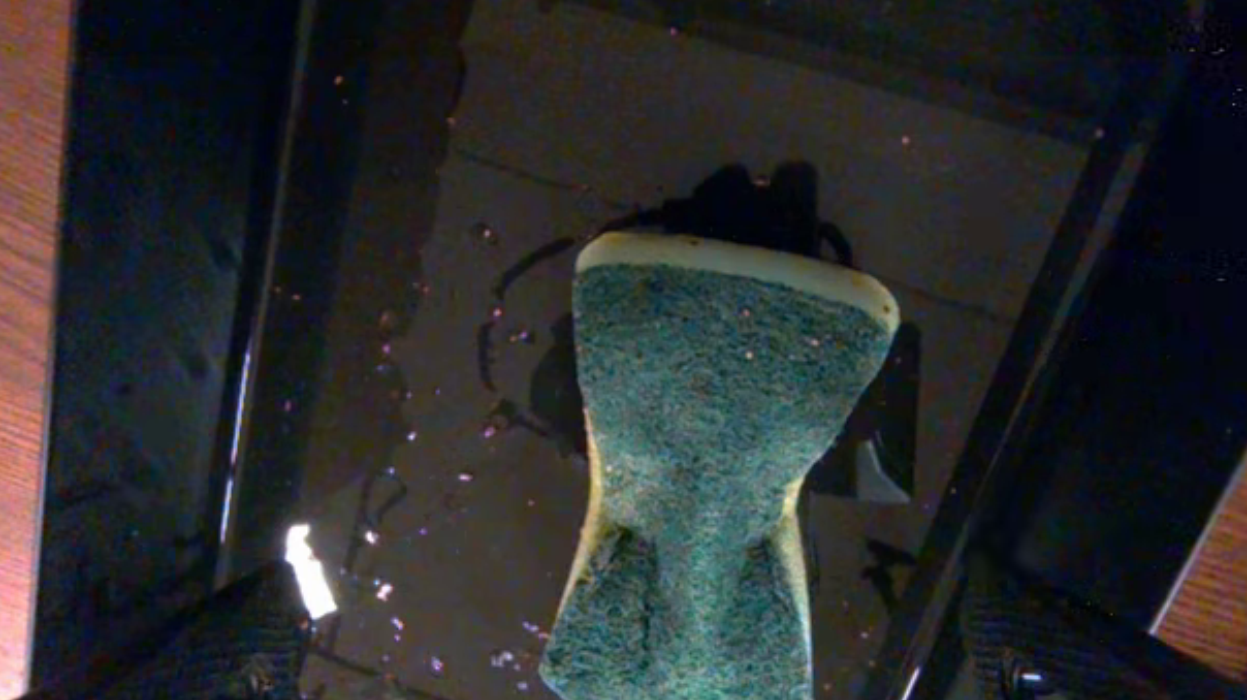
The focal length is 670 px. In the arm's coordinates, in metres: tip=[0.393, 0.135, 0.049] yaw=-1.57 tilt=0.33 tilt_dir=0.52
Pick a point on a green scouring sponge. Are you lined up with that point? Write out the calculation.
Green scouring sponge: pixel (713, 461)
Where the gripper would land: (659, 516)
Offset right in the picture ≈ 0.010 m
Offset up in the picture ≈ 0.012 m
Picture right, in the arm's axes = (cos(yaw), sin(yaw)) = (cos(-1.57), sin(-1.57)) = (0.001, -1.000)
Picture up, in the arm's axes = (-sin(yaw), cos(yaw)) = (1.000, 0.001)
Move = offset right × picture right + offset up × picture up = 0.010 × (0.001, -1.000) + 0.012 × (1.000, 0.001) = (0.012, -0.010) m
Target = tip + move = (0.393, 0.135) + (0.012, -0.010) = (0.405, 0.125) m
Length of the move = √(0.012² + (-0.010)²) = 0.016 m
Lined up (within 0.02 m)? 0.016 < 0.02, so yes
